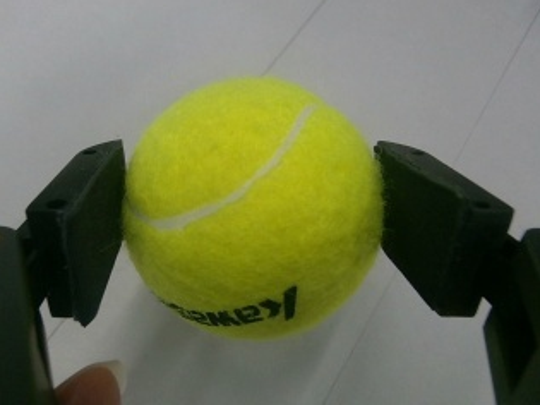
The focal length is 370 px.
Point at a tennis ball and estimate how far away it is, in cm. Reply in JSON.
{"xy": [252, 206], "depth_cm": 7.9}
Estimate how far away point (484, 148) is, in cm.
16.3
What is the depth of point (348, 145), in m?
0.090
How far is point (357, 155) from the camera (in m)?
0.091
